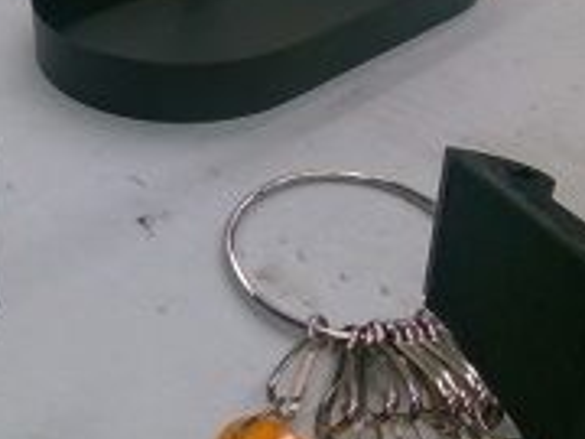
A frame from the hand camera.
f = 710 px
Q: Give me the depth of the spot at pixel (196, 180). Answer in inches. A rough figure will do. Digits only.
A: 11
Q: Please give distance of the spot at pixel (183, 226) from the spot at pixel (196, 180). Answer in inches. A rough figure will do. Digits only.
A: 1
Q: What's the camera depth reading for the spot at pixel (108, 154)? Answer in inches. A rough figure will do. Digits only.
A: 11
Q: distance from camera to the spot at pixel (37, 434)? Answer in inches. A rough figure will do. Digits only.
A: 7
Q: What depth would a depth sensor at the camera report for the spot at pixel (313, 232)? Answer in inches. A rough figure will do. Digits only.
A: 11
Q: For the log: distance between the spot at pixel (476, 317) and the spot at pixel (108, 154)? Answer in inches. A rough figure will do. Digits only.
A: 9
Q: What is the depth value of the spot at pixel (183, 226)? Answer in inches. A rough figure will do. Digits only.
A: 10
